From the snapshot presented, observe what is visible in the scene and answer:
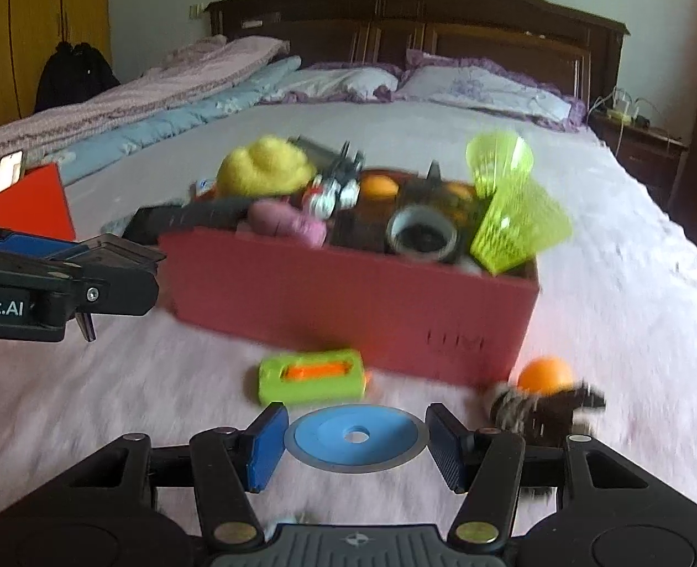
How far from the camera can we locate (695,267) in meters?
0.442

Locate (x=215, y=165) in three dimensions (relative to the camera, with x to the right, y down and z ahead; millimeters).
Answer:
(-251, -225, 730)

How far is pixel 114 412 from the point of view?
9.66 inches

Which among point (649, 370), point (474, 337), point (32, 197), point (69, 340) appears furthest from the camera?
point (32, 197)

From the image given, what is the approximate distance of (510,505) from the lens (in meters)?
0.060

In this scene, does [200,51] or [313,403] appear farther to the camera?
[200,51]

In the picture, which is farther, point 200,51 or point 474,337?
point 200,51

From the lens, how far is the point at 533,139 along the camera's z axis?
3.341 ft

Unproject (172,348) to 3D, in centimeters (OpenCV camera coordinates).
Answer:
(-14.0, 5.0, 30.3)

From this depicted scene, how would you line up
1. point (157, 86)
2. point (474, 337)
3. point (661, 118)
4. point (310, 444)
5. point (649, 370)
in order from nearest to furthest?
1. point (310, 444)
2. point (474, 337)
3. point (649, 370)
4. point (157, 86)
5. point (661, 118)

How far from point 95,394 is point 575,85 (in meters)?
1.898

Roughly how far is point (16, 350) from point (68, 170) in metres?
0.675

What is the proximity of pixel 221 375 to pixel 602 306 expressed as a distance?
356 mm

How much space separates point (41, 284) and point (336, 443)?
105 mm

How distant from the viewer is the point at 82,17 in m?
1.760

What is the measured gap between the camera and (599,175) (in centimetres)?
78.4

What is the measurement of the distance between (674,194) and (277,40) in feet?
6.166

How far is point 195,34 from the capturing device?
6.332 ft

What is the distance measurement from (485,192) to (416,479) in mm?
226

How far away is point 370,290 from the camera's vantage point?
0.256 metres

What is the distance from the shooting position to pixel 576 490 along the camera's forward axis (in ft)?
0.199

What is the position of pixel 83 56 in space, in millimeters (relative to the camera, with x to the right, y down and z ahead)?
(-1603, -1414, 1835)

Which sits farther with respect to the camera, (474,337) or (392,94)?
(392,94)
